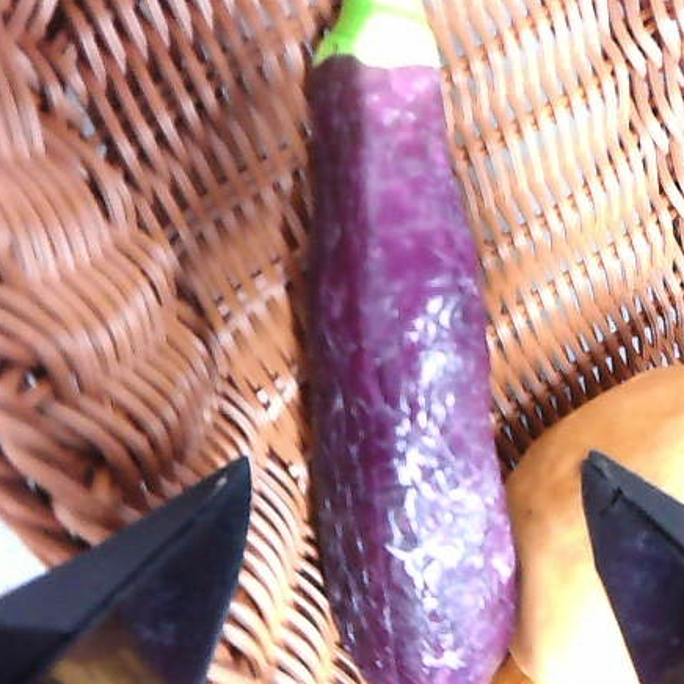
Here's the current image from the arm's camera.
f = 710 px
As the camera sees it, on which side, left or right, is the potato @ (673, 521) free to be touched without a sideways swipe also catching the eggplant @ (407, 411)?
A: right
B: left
A: right

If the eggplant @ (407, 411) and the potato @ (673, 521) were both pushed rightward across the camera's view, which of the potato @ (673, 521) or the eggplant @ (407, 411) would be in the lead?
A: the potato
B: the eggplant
A: the potato

